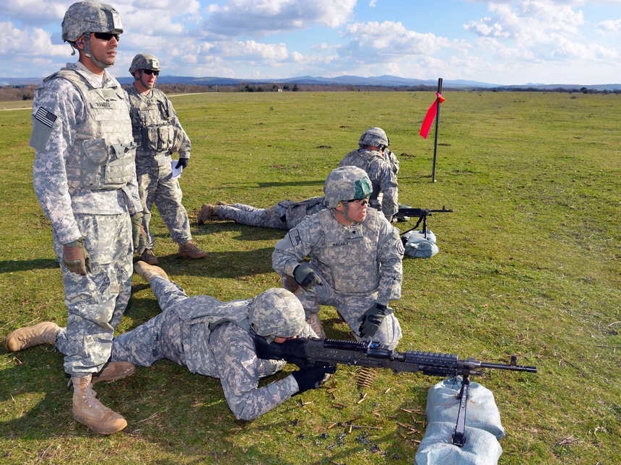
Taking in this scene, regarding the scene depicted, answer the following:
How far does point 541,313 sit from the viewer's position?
6.74 meters

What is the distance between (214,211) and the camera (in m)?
10.1

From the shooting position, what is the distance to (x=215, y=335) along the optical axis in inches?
179

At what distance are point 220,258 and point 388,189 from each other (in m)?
3.13

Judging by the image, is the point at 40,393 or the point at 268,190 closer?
the point at 40,393

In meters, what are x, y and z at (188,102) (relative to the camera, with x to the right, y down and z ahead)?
(-14.72, -15.62, 58.43)

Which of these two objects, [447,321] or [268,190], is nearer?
[447,321]

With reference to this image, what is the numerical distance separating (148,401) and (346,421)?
74.7 inches

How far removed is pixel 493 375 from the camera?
17.5 ft

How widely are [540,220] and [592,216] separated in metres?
1.29

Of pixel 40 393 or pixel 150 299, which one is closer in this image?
pixel 40 393

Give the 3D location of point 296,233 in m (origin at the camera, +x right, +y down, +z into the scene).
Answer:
(-0.17, 0.02, 5.77)

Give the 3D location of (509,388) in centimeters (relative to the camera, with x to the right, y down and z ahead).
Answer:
(202, 159, 511)

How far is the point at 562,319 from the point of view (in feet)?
21.7

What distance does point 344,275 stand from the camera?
230 inches

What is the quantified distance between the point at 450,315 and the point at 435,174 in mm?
9426

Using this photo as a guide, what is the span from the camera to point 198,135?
25.0 meters

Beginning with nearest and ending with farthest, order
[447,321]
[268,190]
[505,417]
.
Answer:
[505,417], [447,321], [268,190]

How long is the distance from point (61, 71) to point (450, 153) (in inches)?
701

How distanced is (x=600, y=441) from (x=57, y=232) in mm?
4973

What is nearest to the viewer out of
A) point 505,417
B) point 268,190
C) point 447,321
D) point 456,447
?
point 456,447

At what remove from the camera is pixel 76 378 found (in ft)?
14.6

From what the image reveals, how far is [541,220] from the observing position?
11013mm
